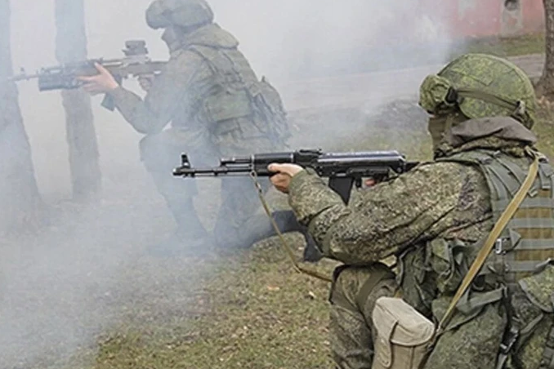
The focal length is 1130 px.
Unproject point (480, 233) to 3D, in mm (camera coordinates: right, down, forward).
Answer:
(665, 159, 3696)

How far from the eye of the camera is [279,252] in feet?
23.4

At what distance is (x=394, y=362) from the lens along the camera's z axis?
12.2ft

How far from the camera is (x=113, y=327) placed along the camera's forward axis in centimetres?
568

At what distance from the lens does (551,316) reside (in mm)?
3559

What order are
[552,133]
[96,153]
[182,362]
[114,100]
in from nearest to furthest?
[182,362]
[114,100]
[96,153]
[552,133]

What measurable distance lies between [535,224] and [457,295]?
1.12ft

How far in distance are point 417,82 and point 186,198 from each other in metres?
8.44

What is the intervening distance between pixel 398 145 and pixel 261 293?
16.2ft

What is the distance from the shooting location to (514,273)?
3.64 meters

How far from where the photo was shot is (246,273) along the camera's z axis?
6.66 metres

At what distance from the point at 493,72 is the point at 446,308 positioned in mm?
832

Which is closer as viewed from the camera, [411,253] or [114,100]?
[411,253]

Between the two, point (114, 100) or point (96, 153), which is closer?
point (114, 100)

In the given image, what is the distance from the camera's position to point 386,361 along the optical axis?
3.75m

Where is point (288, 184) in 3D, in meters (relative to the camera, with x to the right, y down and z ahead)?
(0.04, 0.00, 4.16)

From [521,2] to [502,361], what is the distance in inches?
781

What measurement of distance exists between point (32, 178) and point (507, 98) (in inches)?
175

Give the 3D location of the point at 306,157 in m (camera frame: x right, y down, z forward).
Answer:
(0.11, -0.10, 4.24)

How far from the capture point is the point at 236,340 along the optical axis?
547 cm

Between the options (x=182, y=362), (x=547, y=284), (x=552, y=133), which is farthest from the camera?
(x=552, y=133)

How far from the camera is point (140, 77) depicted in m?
7.06

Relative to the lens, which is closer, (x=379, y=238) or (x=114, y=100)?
(x=379, y=238)
